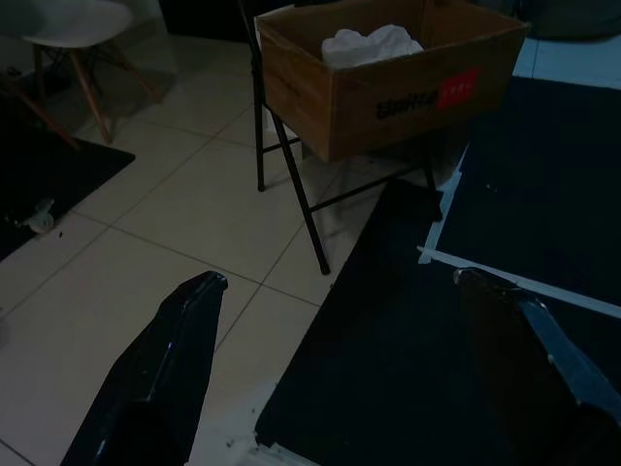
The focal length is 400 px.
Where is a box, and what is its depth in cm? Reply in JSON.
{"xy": [388, 87], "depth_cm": 69.0}
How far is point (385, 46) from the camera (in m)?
0.83
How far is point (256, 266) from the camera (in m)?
1.10
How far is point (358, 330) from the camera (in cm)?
93.0
